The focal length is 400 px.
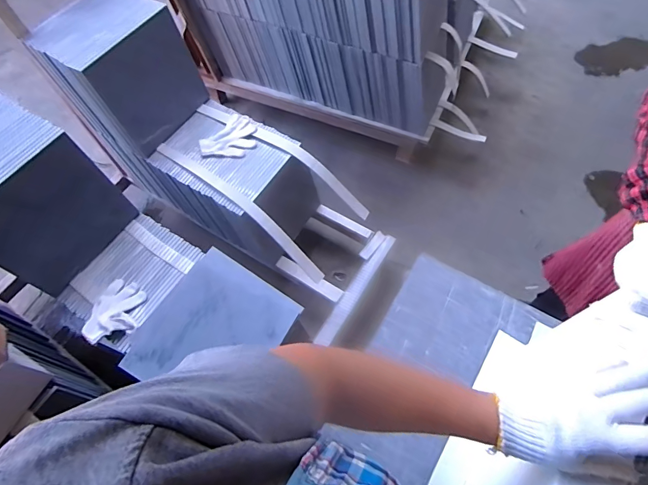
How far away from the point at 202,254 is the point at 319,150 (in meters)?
0.97

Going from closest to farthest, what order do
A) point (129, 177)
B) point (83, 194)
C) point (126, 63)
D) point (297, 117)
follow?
point (83, 194)
point (126, 63)
point (129, 177)
point (297, 117)

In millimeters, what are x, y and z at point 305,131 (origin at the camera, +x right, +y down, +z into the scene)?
(-87, -528, 1883)

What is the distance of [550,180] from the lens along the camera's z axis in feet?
5.61

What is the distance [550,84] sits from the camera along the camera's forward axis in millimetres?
2088

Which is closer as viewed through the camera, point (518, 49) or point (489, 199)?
point (489, 199)

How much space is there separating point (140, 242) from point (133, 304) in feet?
0.59

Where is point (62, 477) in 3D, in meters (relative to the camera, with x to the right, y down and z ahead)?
(-0.104, 0.093, 0.159)

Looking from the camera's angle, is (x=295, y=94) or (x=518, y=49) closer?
(x=295, y=94)

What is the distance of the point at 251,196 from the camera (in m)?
1.16

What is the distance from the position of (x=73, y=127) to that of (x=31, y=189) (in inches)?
47.33

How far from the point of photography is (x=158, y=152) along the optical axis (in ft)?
4.11

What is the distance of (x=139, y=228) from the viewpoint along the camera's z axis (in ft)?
3.73

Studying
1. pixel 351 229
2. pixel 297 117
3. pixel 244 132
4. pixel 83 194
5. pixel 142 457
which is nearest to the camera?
pixel 142 457

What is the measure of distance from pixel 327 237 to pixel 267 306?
543 mm

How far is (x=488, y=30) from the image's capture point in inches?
79.35

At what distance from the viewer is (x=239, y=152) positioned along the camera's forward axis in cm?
123.4

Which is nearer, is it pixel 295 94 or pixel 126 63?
pixel 126 63

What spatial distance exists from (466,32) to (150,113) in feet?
4.75

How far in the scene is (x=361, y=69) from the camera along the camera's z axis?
1.43m

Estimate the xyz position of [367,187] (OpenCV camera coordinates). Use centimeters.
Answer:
(20.2, -25.5, 183.7)

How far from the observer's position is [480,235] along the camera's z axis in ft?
5.48

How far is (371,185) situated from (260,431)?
65.27 inches
